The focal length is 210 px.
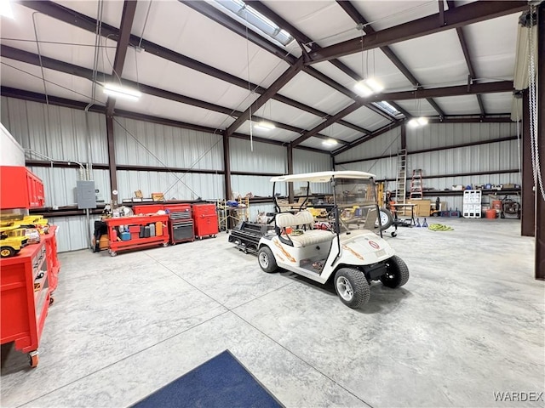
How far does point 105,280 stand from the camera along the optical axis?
412 cm

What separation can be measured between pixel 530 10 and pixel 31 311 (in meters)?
7.46

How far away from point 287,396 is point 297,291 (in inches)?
69.2

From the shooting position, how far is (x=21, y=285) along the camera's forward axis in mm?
1891

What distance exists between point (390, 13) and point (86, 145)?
9.10 m

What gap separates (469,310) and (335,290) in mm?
1629

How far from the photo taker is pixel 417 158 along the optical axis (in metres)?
12.8

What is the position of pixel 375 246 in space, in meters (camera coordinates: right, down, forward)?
(1.41, 0.59, 2.92)

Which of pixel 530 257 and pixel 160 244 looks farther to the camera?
pixel 160 244

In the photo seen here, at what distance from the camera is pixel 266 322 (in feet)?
8.38

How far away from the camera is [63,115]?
6.47 meters

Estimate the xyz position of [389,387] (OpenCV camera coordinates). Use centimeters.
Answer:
(90, 142, 165)

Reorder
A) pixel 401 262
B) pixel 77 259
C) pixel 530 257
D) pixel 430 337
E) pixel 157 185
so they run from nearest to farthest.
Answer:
pixel 430 337 < pixel 401 262 < pixel 530 257 < pixel 77 259 < pixel 157 185

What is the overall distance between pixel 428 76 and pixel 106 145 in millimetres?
11086

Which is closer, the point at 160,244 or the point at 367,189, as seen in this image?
the point at 367,189

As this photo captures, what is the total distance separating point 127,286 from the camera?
3.77 metres

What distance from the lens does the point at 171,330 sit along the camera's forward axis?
8.14 feet

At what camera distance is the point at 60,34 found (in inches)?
176

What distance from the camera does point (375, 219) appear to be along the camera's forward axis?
3.47 meters

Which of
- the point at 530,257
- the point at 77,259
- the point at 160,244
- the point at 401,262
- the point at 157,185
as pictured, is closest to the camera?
the point at 401,262

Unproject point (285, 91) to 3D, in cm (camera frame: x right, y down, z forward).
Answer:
(50, -424, 804)

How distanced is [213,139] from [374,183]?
8.09 metres

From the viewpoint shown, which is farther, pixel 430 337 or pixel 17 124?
pixel 17 124
